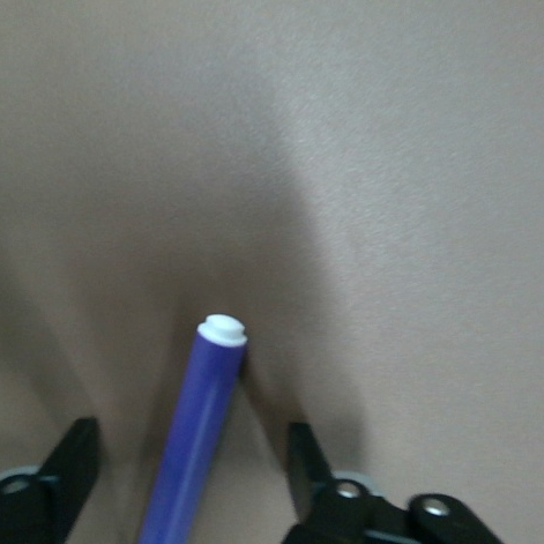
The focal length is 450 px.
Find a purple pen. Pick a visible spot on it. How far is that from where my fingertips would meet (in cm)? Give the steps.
Where the fingertips would meet: at (191, 441), depth ≈ 16.4 cm
Purple pen: at (210, 395), depth ≈ 12.5 cm
Ahead = object depth - fingertip depth = 12.5 - 16.4 = -3.9 cm
Right of the fingertips ≈ 0.8 cm
Down from the fingertips ≈ -2.8 cm
Total distance = sqrt(ahead^2 + right^2 + down^2) = sqrt((-3.9)^2 + 0.8^2 + (-2.8)^2) = 4.9 cm
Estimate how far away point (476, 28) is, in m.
0.120
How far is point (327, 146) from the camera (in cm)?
12.7
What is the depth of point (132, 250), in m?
0.135
